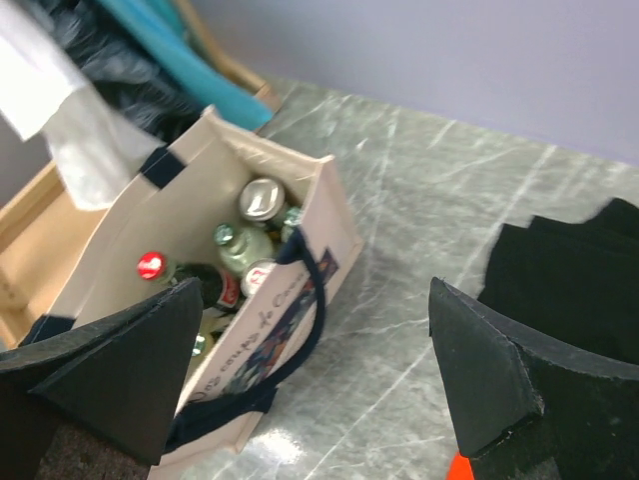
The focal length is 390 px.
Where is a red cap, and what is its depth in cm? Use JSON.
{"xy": [152, 264], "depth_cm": 35.6}
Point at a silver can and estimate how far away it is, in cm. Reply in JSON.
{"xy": [263, 197], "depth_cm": 46.5}
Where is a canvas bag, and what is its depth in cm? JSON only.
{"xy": [185, 190], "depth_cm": 41.9}
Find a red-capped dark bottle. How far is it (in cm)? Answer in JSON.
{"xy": [221, 289], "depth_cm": 44.3}
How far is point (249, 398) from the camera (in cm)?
39.0
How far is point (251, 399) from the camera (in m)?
0.39
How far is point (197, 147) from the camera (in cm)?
39.3
